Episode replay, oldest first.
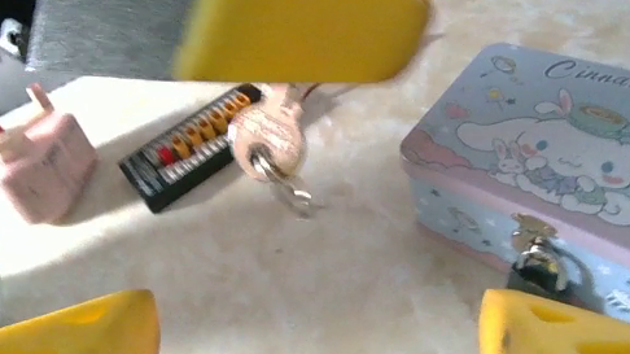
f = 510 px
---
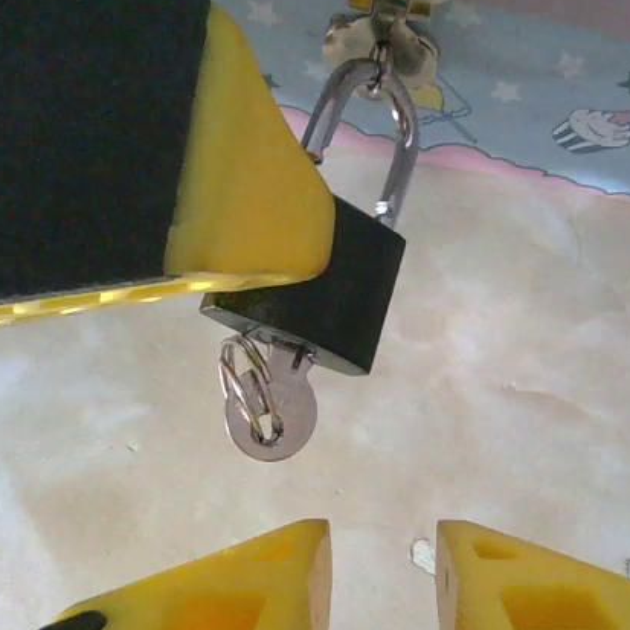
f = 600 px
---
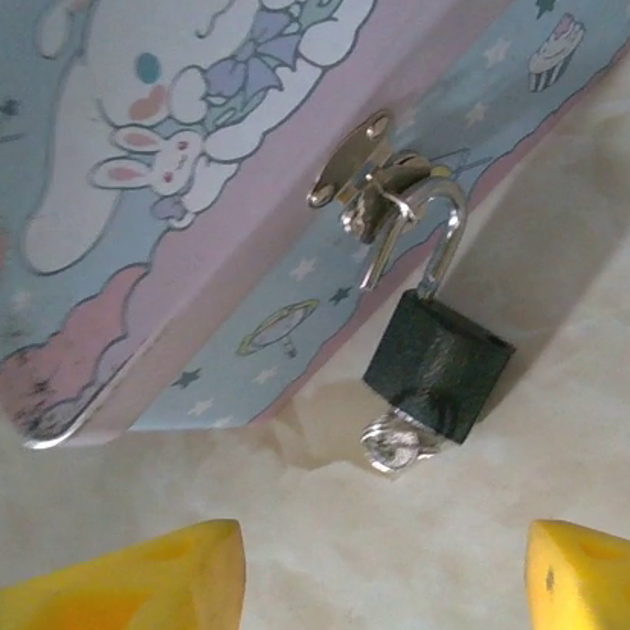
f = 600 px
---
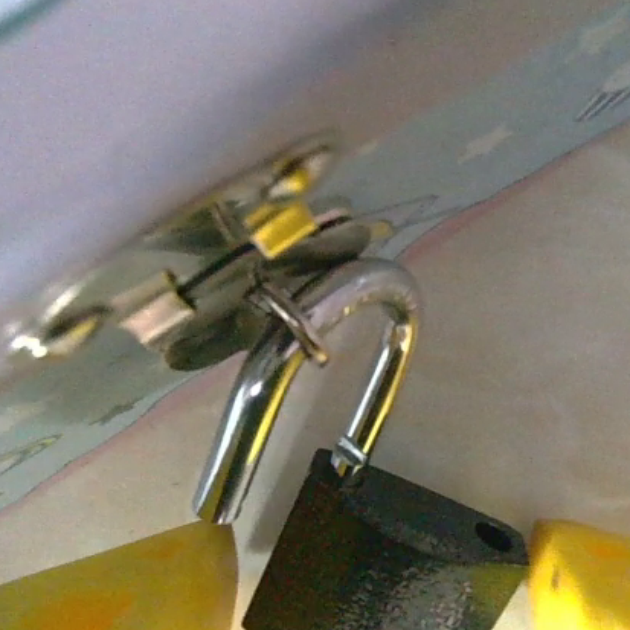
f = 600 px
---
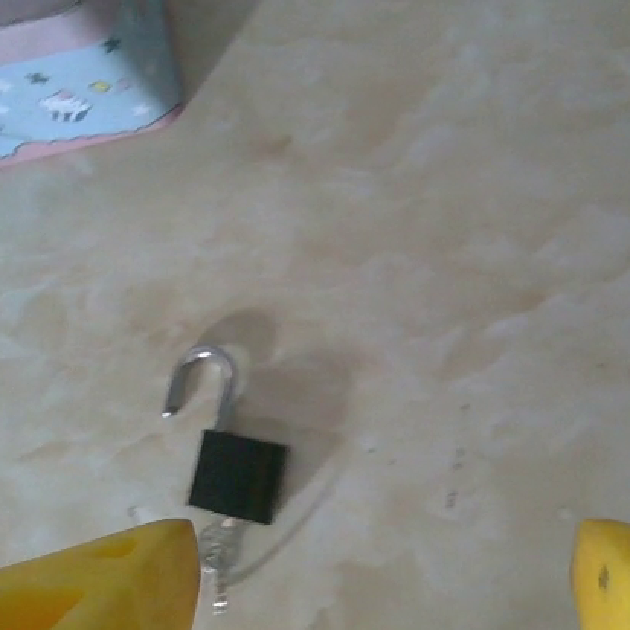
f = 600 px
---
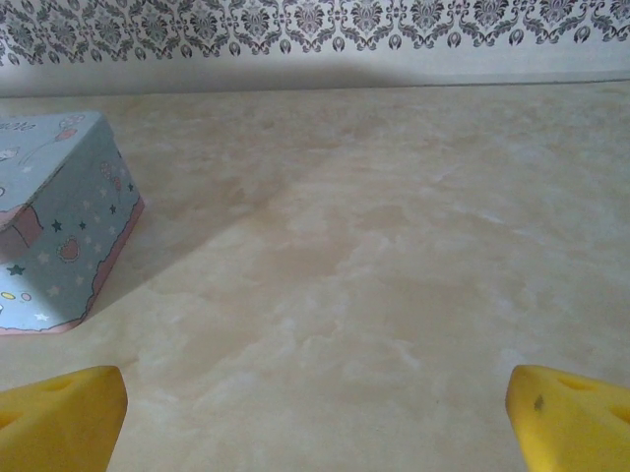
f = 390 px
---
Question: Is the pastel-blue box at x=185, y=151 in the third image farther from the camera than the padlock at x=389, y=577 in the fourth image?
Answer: Yes

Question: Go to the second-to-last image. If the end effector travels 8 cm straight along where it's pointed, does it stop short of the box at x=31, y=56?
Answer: Yes

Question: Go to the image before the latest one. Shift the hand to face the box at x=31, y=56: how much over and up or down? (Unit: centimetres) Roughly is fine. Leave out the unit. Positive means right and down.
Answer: [-11, -7]

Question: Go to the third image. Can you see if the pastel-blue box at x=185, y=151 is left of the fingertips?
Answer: Yes

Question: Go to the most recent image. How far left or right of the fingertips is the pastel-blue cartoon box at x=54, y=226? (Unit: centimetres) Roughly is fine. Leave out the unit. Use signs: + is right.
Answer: -14

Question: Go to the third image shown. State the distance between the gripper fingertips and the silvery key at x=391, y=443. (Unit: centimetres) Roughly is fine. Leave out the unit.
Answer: 7

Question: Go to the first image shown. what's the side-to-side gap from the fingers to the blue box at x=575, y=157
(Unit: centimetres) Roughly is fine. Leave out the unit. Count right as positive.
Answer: 14

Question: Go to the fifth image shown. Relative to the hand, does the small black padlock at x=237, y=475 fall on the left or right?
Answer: left

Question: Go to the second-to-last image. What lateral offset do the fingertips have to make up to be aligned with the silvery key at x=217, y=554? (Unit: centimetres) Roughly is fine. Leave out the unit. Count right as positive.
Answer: -6

